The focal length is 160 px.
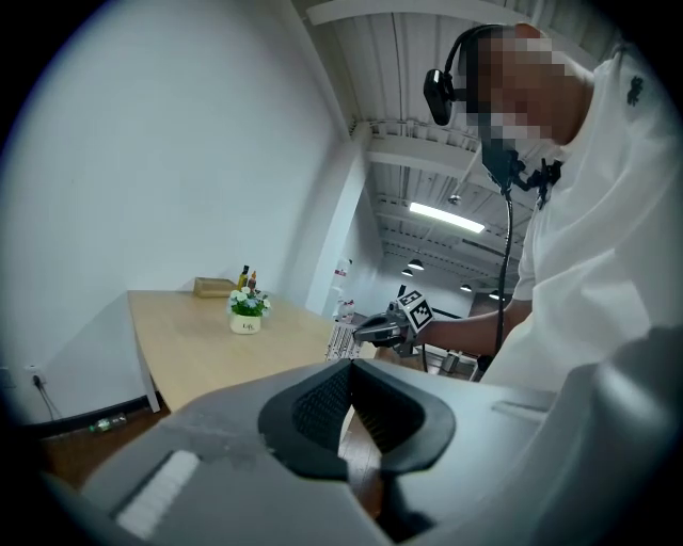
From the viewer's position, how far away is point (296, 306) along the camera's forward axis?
1.199 metres

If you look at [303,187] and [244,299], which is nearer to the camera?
[244,299]

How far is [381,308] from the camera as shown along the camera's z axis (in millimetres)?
4387

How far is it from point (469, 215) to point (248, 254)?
360.1cm

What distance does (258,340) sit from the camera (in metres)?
0.570

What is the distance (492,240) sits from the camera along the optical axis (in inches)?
109.87

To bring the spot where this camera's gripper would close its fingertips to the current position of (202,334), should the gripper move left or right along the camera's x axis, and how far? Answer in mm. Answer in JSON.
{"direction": "left", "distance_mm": 514}

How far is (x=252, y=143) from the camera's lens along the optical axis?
2.487ft

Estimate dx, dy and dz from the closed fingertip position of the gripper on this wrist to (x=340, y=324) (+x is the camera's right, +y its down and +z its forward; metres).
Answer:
(-0.018, 0.060, 0.249)

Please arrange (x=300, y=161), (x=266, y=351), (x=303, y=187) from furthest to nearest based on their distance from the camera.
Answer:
1. (x=303, y=187)
2. (x=300, y=161)
3. (x=266, y=351)

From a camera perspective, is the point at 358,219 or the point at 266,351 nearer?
the point at 266,351

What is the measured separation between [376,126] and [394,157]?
503 mm

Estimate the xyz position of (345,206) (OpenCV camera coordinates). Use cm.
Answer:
(-0.2, -75.7, 169.0)

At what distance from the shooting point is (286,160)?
1.057 metres

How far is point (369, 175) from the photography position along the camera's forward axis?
2.601 m

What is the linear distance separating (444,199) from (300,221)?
2599mm

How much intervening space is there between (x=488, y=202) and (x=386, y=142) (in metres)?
1.904

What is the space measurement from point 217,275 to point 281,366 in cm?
79.0

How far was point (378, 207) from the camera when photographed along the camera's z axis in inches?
138.17

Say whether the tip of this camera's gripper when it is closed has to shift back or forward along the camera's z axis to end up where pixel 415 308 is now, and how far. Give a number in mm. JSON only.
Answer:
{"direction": "forward", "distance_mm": 237}

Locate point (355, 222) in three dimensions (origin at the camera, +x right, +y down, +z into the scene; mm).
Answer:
(199, -1007, 2980)

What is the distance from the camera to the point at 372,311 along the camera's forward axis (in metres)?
4.439

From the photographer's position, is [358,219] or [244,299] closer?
[244,299]

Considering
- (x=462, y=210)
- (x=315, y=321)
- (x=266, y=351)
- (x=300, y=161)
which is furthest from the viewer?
(x=462, y=210)

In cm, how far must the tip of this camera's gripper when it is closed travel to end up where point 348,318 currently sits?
366.1

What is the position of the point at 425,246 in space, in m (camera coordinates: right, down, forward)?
(2.151, -0.765, 4.068)

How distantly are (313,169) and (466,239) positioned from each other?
11.212 feet
